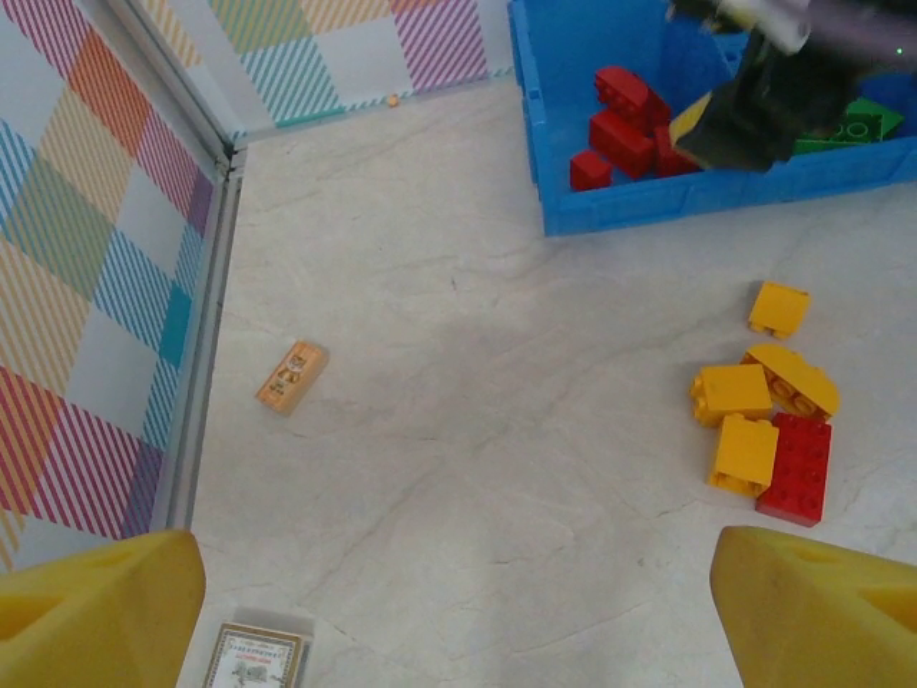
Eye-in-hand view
Q1. If a printed copy of the photo were rotated by 180 degrees once, where would the red lego near <794, 498> be, right or left?
Options: left | right
A1. left

Q2. If one sentence says the red lego near <794, 498> is not left of centre and another says the red lego near <794, 498> is not right of centre, which sentence is correct, the first or the second?
Options: the second | the first
A2. the first

